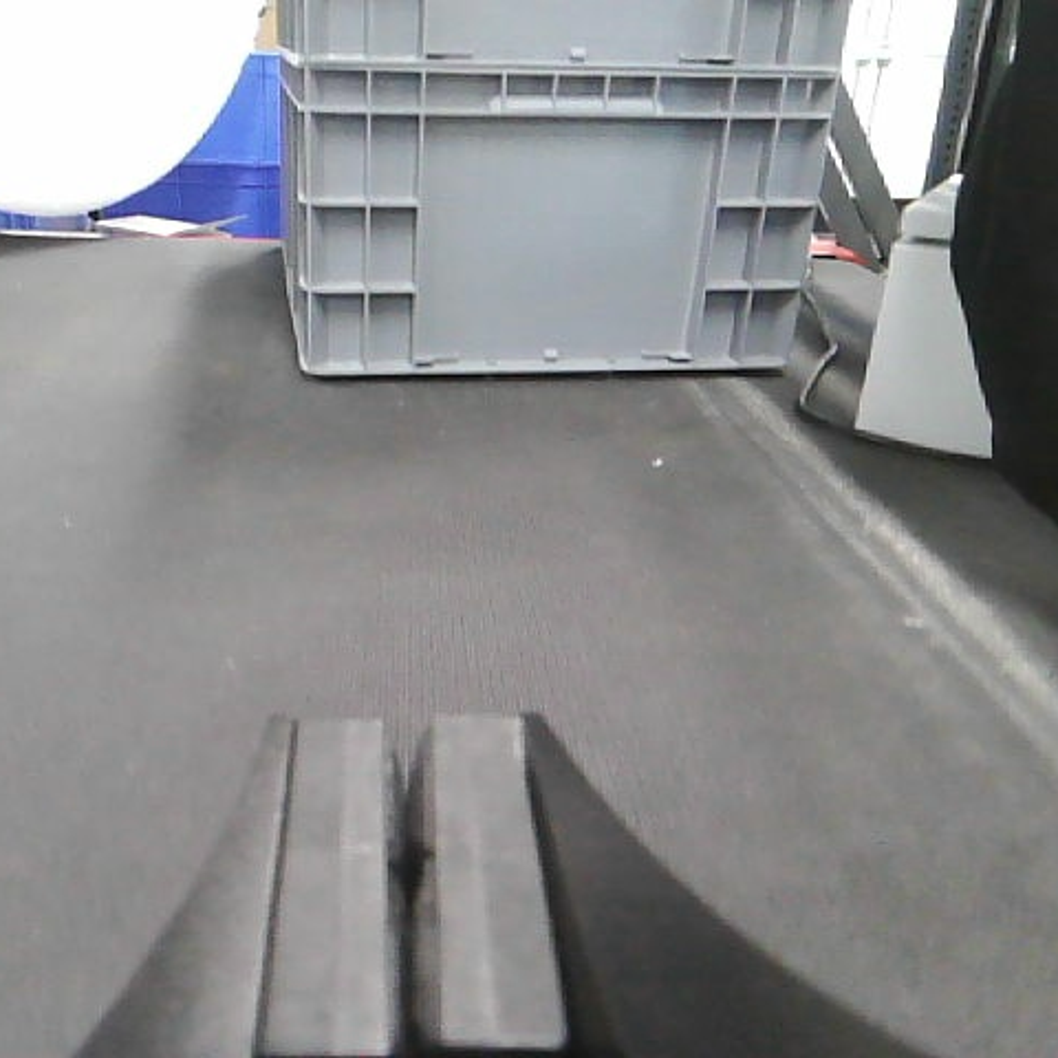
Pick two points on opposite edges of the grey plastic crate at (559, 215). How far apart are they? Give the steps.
True size ≈ 22.3 cm
Opposite edges: (559, 73), (559, 371)
Size in the image = 371 - 73 = 298 px
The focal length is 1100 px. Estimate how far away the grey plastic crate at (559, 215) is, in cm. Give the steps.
Distance = focal length · true size / size in the image = 1100 · 22.3 / 298 = 82.3 cm
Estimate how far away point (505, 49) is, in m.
0.792
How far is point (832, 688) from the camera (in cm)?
47.8
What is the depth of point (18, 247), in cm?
131.8
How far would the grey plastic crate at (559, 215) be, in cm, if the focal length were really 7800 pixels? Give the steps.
Distance = focal length · true size / size in the image = 7800 · 22.3 / 298 = 583.7 cm
